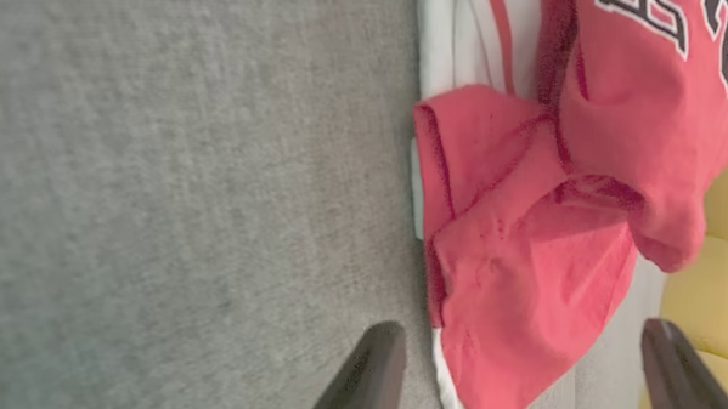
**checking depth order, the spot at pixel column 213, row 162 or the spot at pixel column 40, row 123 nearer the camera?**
spot at pixel column 40, row 123

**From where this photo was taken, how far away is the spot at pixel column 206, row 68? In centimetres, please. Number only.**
12.0

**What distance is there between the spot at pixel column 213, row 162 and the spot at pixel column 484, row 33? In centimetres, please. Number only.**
7.4

